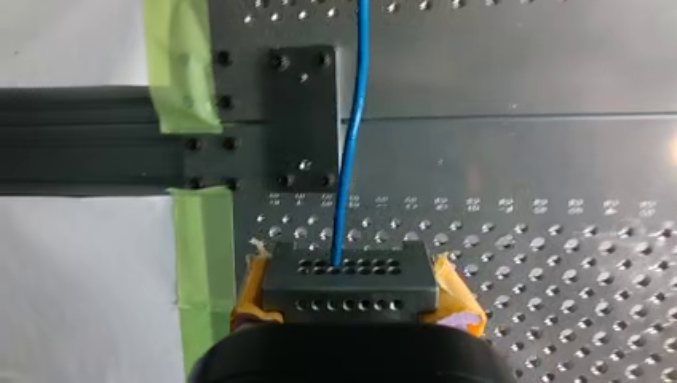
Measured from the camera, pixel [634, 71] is 27.7 cm away.
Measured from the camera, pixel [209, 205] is 36.4 cm away.
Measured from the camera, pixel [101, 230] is 39.6 cm away.
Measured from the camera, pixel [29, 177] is 41.8 cm away.
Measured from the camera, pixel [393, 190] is 32.5 cm away.
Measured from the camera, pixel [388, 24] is 30.8 cm away.
